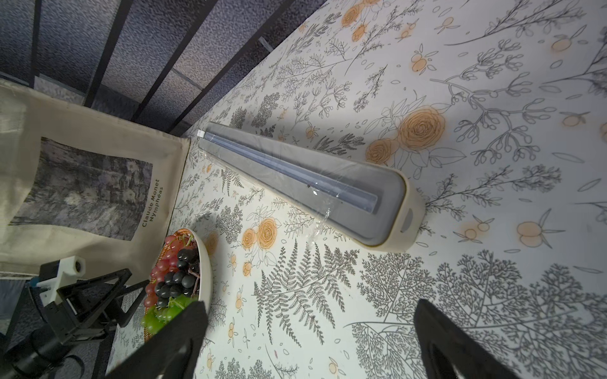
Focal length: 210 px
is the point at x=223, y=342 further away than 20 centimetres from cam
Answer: Yes.
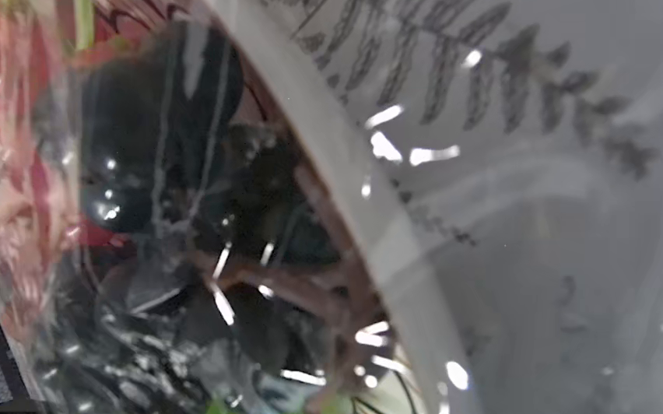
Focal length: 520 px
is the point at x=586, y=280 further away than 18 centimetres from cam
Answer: No.
